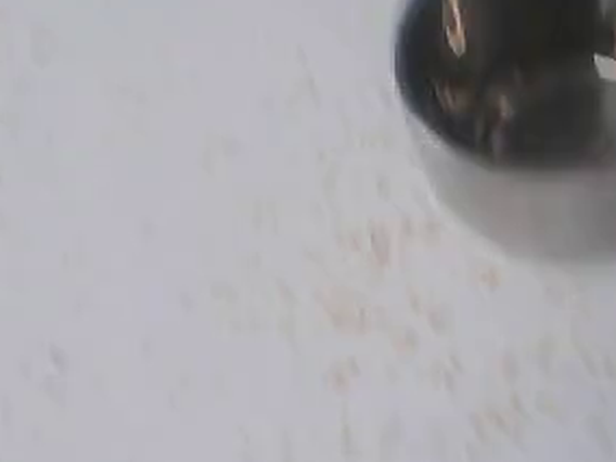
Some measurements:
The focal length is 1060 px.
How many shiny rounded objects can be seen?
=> There is one shiny rounded object.
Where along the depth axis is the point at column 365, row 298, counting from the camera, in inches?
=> 11.2
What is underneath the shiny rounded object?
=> a flat speckled surface
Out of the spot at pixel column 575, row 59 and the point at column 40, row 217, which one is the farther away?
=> point at column 40, row 217
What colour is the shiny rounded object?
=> black or dark grey
